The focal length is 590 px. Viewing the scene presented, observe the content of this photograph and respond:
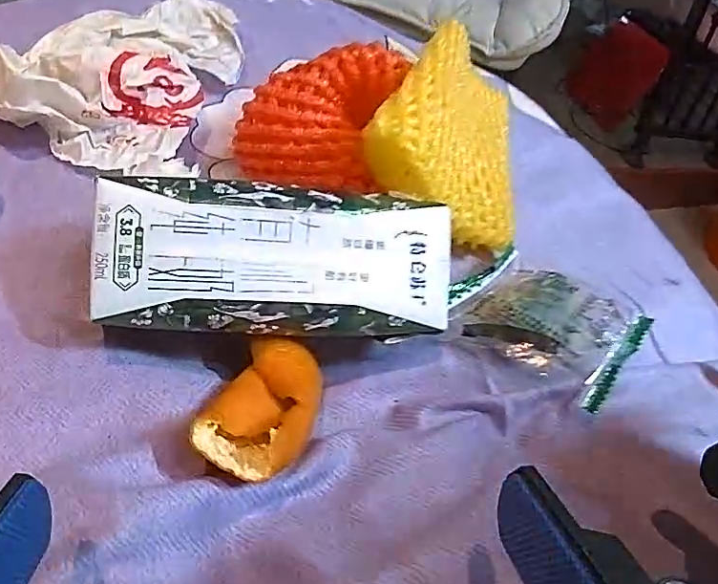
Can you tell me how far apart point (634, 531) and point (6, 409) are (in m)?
0.202

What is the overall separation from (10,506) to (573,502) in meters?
0.159

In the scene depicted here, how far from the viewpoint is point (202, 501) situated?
0.150 metres

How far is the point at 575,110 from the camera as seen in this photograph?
1614 mm

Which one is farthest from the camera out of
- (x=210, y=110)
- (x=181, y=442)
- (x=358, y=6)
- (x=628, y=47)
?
(x=628, y=47)

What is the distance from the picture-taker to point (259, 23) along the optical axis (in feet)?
1.093

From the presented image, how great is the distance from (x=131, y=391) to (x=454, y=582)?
113 millimetres

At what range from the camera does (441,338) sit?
224mm

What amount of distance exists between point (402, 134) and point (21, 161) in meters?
0.169

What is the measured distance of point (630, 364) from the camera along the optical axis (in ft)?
0.721

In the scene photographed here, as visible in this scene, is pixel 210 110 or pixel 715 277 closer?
pixel 210 110

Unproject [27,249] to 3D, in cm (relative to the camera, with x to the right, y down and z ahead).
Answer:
(-12.7, -1.7, 20.0)

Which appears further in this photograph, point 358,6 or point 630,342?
point 358,6

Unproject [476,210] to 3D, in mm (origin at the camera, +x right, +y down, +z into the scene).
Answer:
(47, -32, 229)

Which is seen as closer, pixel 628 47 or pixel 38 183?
pixel 38 183

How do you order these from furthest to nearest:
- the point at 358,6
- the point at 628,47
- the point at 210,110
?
1. the point at 628,47
2. the point at 358,6
3. the point at 210,110

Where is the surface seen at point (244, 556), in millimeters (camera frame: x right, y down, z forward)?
(-28, 69, 141)

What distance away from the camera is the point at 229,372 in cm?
18.9

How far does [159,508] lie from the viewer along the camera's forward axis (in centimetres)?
14.5

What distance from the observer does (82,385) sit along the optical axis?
0.169 m

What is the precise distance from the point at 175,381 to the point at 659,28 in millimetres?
1736

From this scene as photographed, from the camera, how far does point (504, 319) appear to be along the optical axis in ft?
0.720

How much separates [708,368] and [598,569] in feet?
0.603
